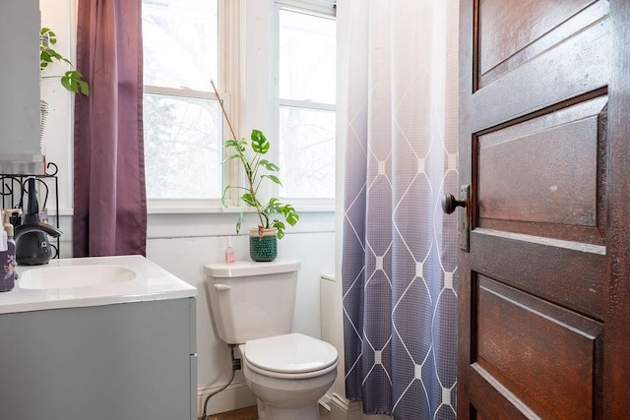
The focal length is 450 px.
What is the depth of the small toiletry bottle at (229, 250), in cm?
203.3
